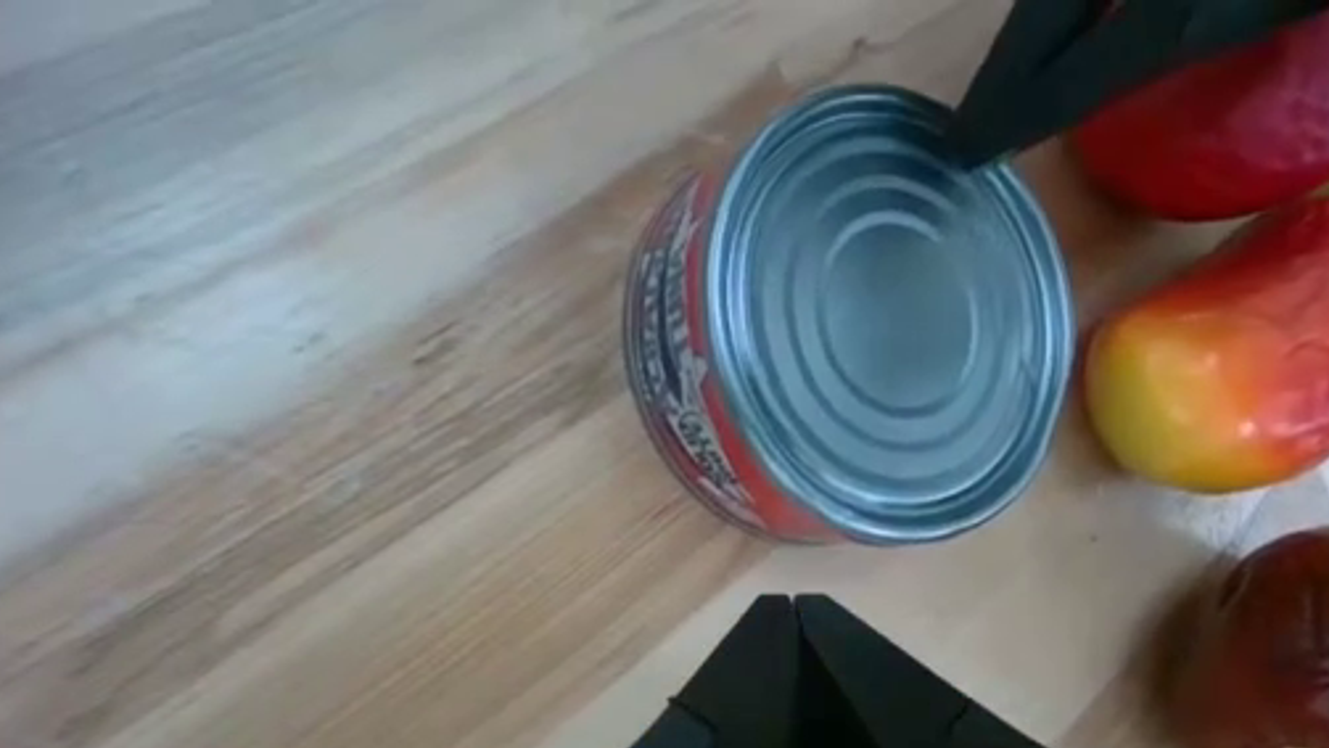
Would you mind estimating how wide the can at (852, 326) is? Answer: About 8.7 cm across.
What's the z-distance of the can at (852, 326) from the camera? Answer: Around 14.6 cm.
